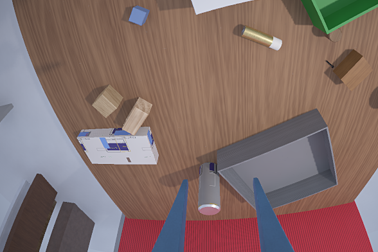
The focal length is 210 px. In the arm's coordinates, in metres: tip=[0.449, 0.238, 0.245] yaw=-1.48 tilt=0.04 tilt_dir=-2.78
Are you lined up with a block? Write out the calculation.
Block: at (137, 116)
Where the gripper would land: (215, 30)
Gap right in the image ≈ -0.162 m
Gap up in the image ≈ -0.151 m
Image right, in the arm's axes = (cos(yaw), sin(yaw)) = (cos(-1.48), sin(-1.48)) = (0.091, -0.996)
Image up, in the arm's axes = (-sin(yaw), cos(yaw)) = (0.996, 0.091)
Move = gap right · image right + gap up · image up = -0.162 · (0.091, -0.996) + (-0.151) · (0.996, 0.091) = (-0.165, 0.148) m
Goal = tip + move = (0.449, 0.238) + (-0.165, 0.148) = (0.284, 0.386) m
Distance to move = √((-0.165)² + 0.148²) = 0.222 m
Lined up (within 0.02 m)? 0.222 ≥ 0.02, so no
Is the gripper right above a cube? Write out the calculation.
Cube: at (139, 15)
Where the gripper would land: (215, 30)
Gap right in the image ≈ -0.121 m
Gap up in the image ≈ 0.043 m
Image right, in the arm's axes = (cos(yaw), sin(yaw)) = (cos(-1.48), sin(-1.48)) = (0.091, -0.996)
Image up, in the arm's axes = (-sin(yaw), cos(yaw)) = (0.996, 0.091)
Move = gap right · image right + gap up · image up = -0.121 · (0.091, -0.996) + 0.043 · (0.996, 0.091) = (0.032, 0.124) m
Goal = tip + move = (0.449, 0.238) + (0.032, 0.124) = (0.481, 0.362) m
Distance to move = √(0.032² + 0.124²) = 0.128 m
Lined up (within 0.02 m)? 0.128 ≥ 0.02, so no
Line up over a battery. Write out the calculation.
Battery: at (261, 37)
Where the gripper would land: (215, 30)
Gap right in the image ≈ 0.077 m
Gap up in the image ≈ -0.007 m
Image right, in the arm's axes = (cos(yaw), sin(yaw)) = (cos(-1.48), sin(-1.48)) = (0.091, -0.996)
Image up, in the arm's axes = (-sin(yaw), cos(yaw)) = (0.996, 0.091)
Move = gap right · image right + gap up · image up = 0.077 · (0.091, -0.996) + (-0.007) · (0.996, 0.091) = (0.000, -0.077) m
Goal = tip + move = (0.449, 0.238) + (0.000, -0.077) = (0.449, 0.161) m
Distance to move = √(0.000² + (-0.077)²) = 0.077 m
Lined up already (within 0.02 m)? 0.077 ≥ 0.02, so no
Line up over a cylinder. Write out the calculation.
Cylinder: at (334, 35)
Where the gripper would land: (215, 30)
Gap right in the image ≈ 0.207 m
Gap up in the image ≈ 0.010 m (measured in the arm's xy plane; from this camera angle, the point appears below the landing spot)
Image right, in the arm's axes = (cos(yaw), sin(yaw)) = (cos(-1.48), sin(-1.48)) = (0.091, -0.996)
Image up, in the arm's axes = (-sin(yaw), cos(yaw)) = (0.996, 0.091)
Move = gap right · image right + gap up · image up = 0.207 · (0.091, -0.996) + 0.010 · (0.996, 0.091) = (0.029, -0.205) m
Goal = tip + move = (0.449, 0.238) + (0.029, -0.205) = (0.478, 0.033) m
Distance to move = √(0.029² + (-0.205)²) = 0.207 m
Lined up already (within 0.02 m)? 0.207 ≥ 0.02, so no
